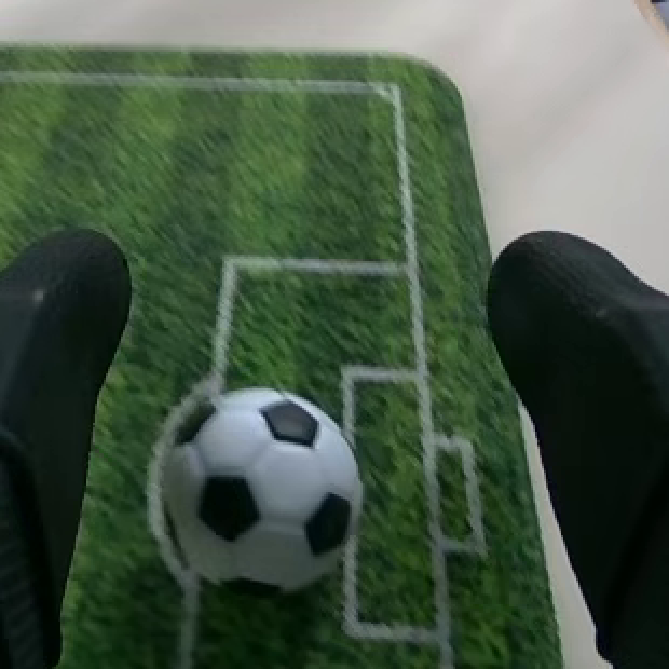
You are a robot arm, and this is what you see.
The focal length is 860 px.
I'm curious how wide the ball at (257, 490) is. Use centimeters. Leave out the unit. 2.4
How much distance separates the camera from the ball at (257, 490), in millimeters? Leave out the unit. 99
